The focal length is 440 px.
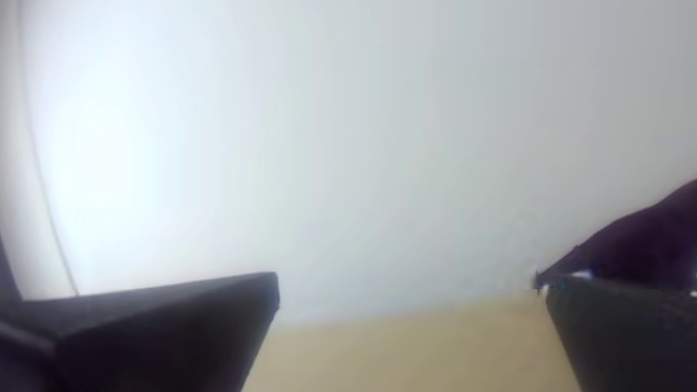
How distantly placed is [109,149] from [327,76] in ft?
1.979

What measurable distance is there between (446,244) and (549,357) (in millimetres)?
310

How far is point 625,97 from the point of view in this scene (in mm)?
531

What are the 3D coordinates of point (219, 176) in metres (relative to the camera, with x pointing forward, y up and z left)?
(0.815, 0.034, 0.249)

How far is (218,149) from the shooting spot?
803mm

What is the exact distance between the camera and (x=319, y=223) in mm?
753

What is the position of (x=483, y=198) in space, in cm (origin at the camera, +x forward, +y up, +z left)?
(64.0, -0.5, -20.4)

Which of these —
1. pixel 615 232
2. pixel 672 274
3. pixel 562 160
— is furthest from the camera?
pixel 562 160

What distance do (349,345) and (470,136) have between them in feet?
1.150

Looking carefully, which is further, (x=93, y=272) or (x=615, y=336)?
(x=93, y=272)

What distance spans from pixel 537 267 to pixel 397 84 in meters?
0.361

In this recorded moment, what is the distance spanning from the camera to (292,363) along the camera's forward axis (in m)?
0.564

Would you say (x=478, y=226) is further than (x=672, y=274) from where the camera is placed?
Yes

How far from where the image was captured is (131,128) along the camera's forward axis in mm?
891

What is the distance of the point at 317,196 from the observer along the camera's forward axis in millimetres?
743

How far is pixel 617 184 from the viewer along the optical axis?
0.560 metres

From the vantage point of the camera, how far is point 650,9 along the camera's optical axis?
1.596 feet

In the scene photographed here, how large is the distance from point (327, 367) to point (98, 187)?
0.797 metres

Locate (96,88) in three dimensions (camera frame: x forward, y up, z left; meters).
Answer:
(0.921, 0.250, 0.629)

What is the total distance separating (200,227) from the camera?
860 millimetres

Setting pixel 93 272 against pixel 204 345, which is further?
pixel 93 272

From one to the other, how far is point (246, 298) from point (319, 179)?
650 millimetres

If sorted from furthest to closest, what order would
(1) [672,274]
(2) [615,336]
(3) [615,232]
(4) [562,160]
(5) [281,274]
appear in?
1. (5) [281,274]
2. (4) [562,160]
3. (3) [615,232]
4. (1) [672,274]
5. (2) [615,336]
